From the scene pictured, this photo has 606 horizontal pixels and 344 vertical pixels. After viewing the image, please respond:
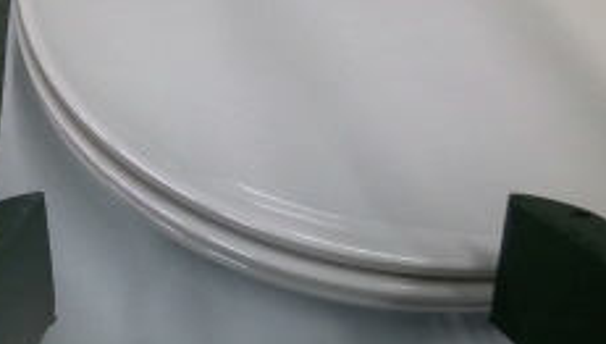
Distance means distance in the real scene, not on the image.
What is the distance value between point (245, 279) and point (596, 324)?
0.073 meters

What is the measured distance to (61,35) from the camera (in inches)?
5.24

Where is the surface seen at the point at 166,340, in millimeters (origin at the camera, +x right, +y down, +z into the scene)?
(-30, 37, 121)

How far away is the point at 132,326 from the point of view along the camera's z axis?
0.399 feet

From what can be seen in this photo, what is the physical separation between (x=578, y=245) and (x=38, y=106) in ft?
0.441

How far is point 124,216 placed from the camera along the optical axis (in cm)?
13.6

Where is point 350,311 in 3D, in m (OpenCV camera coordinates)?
(0.010, 0.031, 0.130)

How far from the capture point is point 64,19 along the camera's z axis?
0.138 m

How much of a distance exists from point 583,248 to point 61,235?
0.108 metres

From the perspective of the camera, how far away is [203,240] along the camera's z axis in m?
0.096

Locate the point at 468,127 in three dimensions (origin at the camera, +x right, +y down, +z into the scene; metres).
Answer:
(0.038, -0.010, 0.140)

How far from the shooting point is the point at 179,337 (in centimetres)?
12.2

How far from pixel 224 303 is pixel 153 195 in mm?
40

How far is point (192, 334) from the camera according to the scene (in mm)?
122

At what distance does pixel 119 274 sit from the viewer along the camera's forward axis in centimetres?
12.8

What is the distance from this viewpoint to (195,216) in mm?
96
